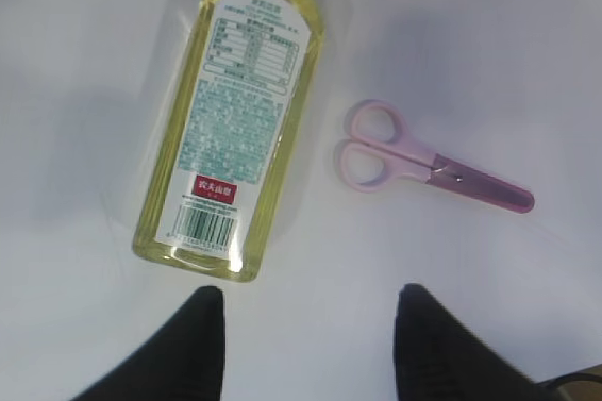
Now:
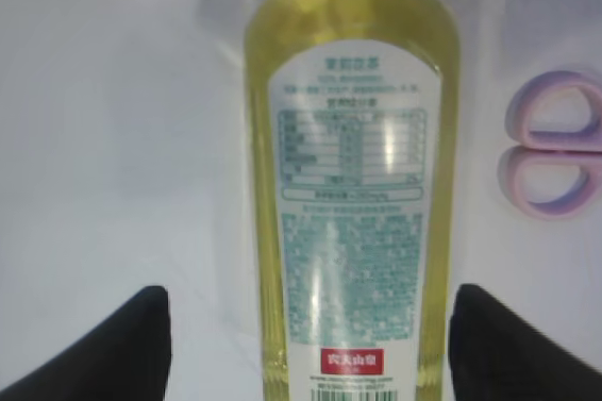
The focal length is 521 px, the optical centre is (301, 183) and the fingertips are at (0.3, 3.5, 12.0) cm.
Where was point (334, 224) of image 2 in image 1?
[230, 92]
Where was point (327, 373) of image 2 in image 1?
[194, 194]
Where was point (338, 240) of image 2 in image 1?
[229, 103]
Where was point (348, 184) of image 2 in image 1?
[245, 70]
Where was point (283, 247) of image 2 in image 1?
[193, 100]
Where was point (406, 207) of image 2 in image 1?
[275, 97]
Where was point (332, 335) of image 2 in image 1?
[207, 167]
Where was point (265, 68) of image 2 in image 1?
out of view
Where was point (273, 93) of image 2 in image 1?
[218, 7]
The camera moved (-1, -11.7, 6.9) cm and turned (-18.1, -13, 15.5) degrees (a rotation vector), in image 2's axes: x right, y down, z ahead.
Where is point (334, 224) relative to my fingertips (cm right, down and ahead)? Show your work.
In image 1: (230, 92)
Lens distortion: small
Without the rotation = (230, 92) rotated by (18.1, 13, -15.5) degrees = (299, -81)
Disparity in y = -81 − 224 = -305 px
Pixels from centre = -81 − 183 = -264 px
Depth = (focal length × move down − pixels from centre × move ahead) / disparity = (521 × (-11.7) − (-264) × 6.9) / (-305) = (-6095.7 − (-1821.6)) / (-305) = -4274.1 / (-305) = 14.0 cm
Right of the camera = (x − centre x) × depth / focal length = (334 − 301) × 14.0 / 521 = 0.9 cm
Down from the camera = (y − centre y) × depth / focal length = (224 − 183) × 14.0 / 521 = 1.1 cm
Offset = (right, down, depth) − fingertips = (0.9, 1.1, 14.0) − (0.3, 3.5, 12.0) = (0.6, -2.4, 2.0) cm
Between the fingers? no
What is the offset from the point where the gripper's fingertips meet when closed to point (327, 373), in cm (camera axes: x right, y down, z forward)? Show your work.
In image 1: (194, 194)
Lens distortion: small
Without the rotation = (194, 194) rotated by (18.1, 13, -15.5) degrees = (296, 41)
Disparity in y = 41 − 373 = -332 px
Pixels from centre = 41 − 183 = -142 px
Depth = (focal length × move down − pixels from centre × move ahead) / disparity = (521 × (-11.7) − (-142) × 6.9) / (-332) = (-6095.7 − (-979.8)) / (-332) = -5115.9 / (-332) = 15.4 cm
Right of the camera = (x − centre x) × depth / focal length = (327 − 301) × 15.4 / 521 = 0.8 cm
Down from the camera = (y − centre y) × depth / focal length = (373 − 183) × 15.4 / 521 = 5.6 cm
Offset = (right, down, depth) − fingertips = (0.8, 5.6, 15.4) − (0.3, 3.5, 12.0) = (0.5, 2.1, 3.4) cm
Between the fingers? no
